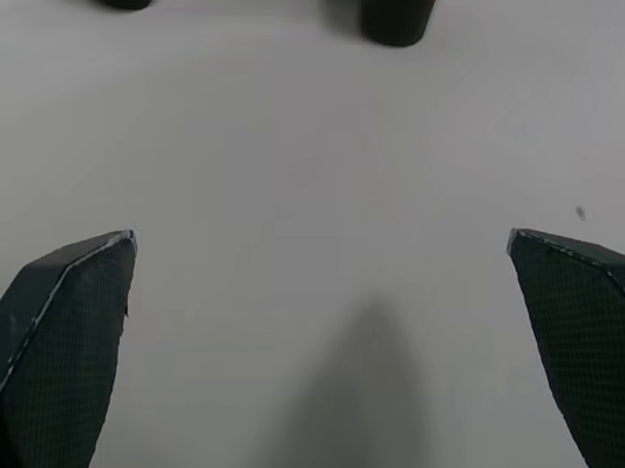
Less than 0.058 m between the lens and the spot at 291,446? Return JSON.
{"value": false}
I'd like to know how much farther the spot at 433,431 is than the spot at 110,272 from where the camera is. Give it in m. Roughly is fine. Return JSON.
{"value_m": 0.02}
From the camera, how far is the spot at 297,8? Give it in m. Roughly is fine. Return JSON.
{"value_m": 0.18}
At what distance from the camera does the spot at 405,379 appear? Give it in m. Roughly is fine. Return JSON.
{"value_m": 0.11}
Measure how far the spot at 41,271 and the spot at 550,321 are from each other. Give it in m. Roughly is fine. Return JSON.
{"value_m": 0.08}
Can you tell if the spot at 41,271 is more than 0.09 m away from the camera? Return JSON.
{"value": false}
Estimate, in the real 3D scene, the distance from the spot at 110,272 to the spot at 297,8. Give it in m. Roughly is fine. Return JSON.
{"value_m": 0.13}
